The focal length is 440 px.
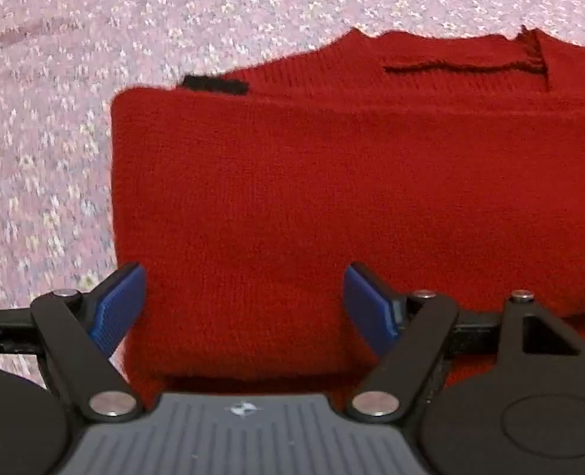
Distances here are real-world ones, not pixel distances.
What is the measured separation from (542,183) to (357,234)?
0.335ft

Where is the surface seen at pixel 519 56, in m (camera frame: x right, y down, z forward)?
(0.166, -0.121, 0.268)

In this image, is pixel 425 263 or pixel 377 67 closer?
pixel 425 263

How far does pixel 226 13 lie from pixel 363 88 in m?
0.146

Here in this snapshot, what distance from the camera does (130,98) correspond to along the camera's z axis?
213mm

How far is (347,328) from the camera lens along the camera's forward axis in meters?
0.166

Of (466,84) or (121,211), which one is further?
(466,84)

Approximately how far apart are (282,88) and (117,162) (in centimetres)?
10.3

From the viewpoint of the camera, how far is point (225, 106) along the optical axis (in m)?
0.212

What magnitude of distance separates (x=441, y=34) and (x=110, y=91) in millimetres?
242

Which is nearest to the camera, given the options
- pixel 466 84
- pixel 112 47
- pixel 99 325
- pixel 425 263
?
pixel 99 325

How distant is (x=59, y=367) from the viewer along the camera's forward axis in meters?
0.068

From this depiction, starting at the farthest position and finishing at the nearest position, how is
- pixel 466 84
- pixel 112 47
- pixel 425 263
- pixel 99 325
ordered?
pixel 112 47 > pixel 466 84 > pixel 425 263 > pixel 99 325

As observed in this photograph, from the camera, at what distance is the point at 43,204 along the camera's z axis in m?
0.227

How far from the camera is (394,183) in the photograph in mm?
194

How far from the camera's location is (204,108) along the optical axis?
21.1 cm

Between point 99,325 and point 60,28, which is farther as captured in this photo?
point 60,28

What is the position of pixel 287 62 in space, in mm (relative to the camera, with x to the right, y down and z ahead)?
(-2, -108, 261)

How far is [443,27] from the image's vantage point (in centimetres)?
29.5

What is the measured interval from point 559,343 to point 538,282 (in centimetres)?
9.9

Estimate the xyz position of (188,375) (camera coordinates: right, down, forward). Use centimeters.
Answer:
(-3.8, 5.3, 16.0)

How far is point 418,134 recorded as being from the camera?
213 mm

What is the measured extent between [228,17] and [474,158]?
0.220 metres
